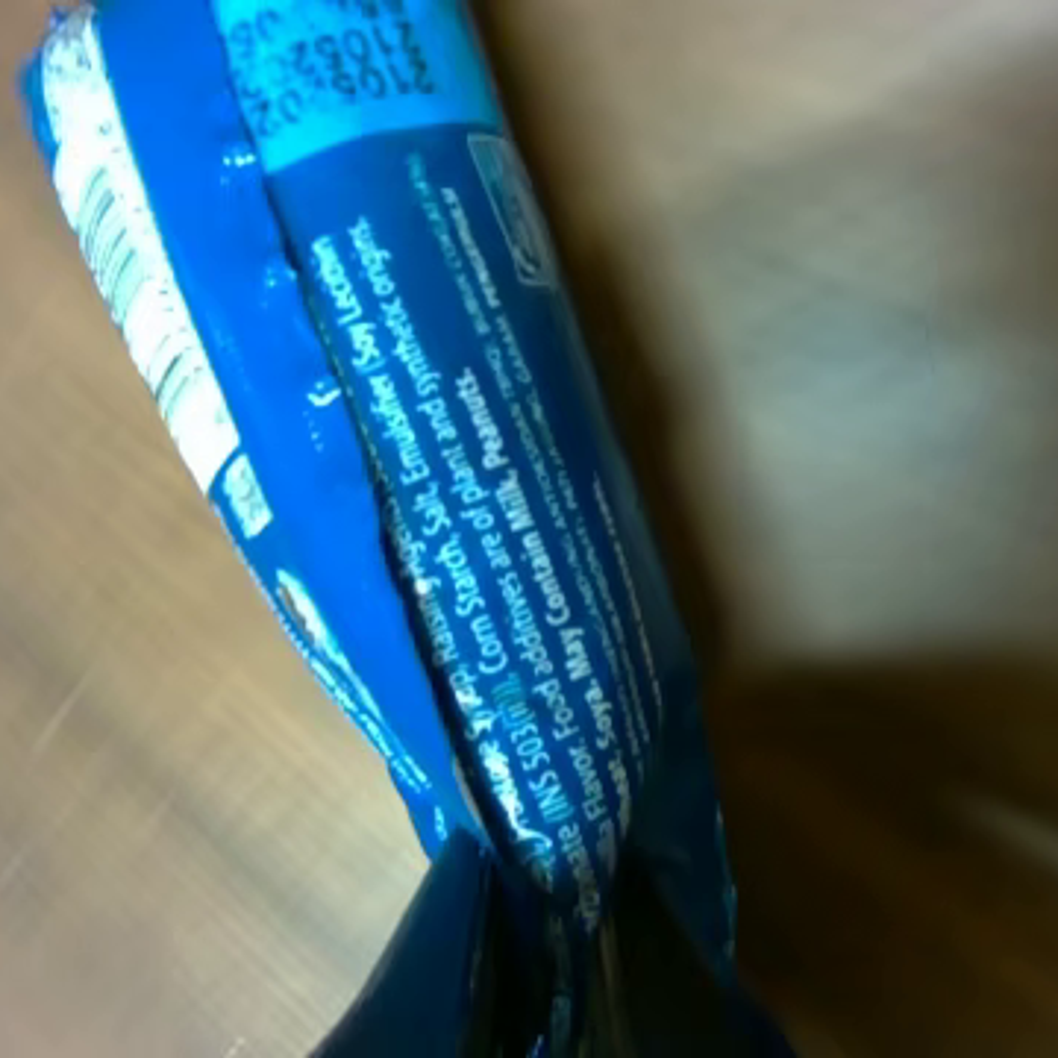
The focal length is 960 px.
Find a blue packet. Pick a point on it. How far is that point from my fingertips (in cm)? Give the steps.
Where the fingertips would meet: pixel (539, 875), depth ≈ 9.5 cm
Blue packet: pixel (298, 201), depth ≈ 7.9 cm
Ahead = object depth - fingertip depth = 7.9 - 9.5 = -1.6 cm
Right of the fingertips ≈ -2.0 cm
Down from the fingertips ≈ -6.2 cm
Total distance = √(ahead² + right² + down²) = √((-1.6)² + (-2.0)² + (-6.2)²) = 6.7 cm
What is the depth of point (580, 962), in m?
0.077
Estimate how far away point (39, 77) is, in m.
0.088
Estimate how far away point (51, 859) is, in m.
0.180
